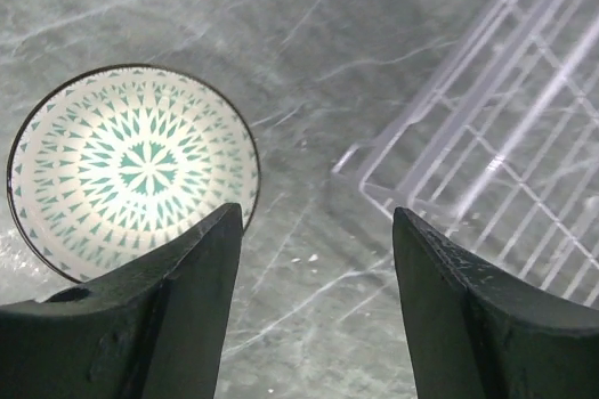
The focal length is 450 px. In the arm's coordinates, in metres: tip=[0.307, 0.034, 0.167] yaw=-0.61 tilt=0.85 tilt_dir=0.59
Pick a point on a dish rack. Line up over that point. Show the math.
Dish rack: pixel (539, 147)
Where the gripper would land: (255, 175)
Offset right in the image: about 0.264 m
Offset up in the image: about 0.005 m
Image right, in the arm's axes = (cos(yaw), sin(yaw)) = (cos(-0.61), sin(-0.61)) = (0.820, -0.573)
Image up, in the arm's axes = (-sin(yaw), cos(yaw)) = (0.573, 0.820)
Move = offset right * image right + offset up * image up = 0.264 * (0.820, -0.573) + 0.005 * (0.573, 0.820) = (0.219, -0.147) m
Goal = tip + move = (0.307, 0.034) + (0.219, -0.147) = (0.526, -0.113) m
Length of the move = sqrt(0.219^2 + (-0.147)^2) = 0.264 m
Lined up before moving (within 0.02 m)? 0.264 >= 0.02, so no
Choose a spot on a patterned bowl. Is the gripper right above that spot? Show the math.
Patterned bowl: pixel (132, 151)
Where the gripper would land: (255, 175)
Offset right in the image: about -0.062 m
Offset up in the image: about 0.012 m
Image right, in the arm's axes = (cos(yaw), sin(yaw)) = (cos(-0.61), sin(-0.61)) = (0.820, -0.573)
Image up, in the arm's axes = (-sin(yaw), cos(yaw)) = (0.573, 0.820)
Move = offset right * image right + offset up * image up = -0.062 * (0.820, -0.573) + 0.012 * (0.573, 0.820) = (-0.044, 0.045) m
Goal = tip + move = (0.307, 0.034) + (-0.044, 0.045) = (0.263, 0.079) m
Length of the move = sqrt((-0.044)^2 + 0.045^2) = 0.063 m
Lined up (within 0.02 m)? 0.063 >= 0.02, so no
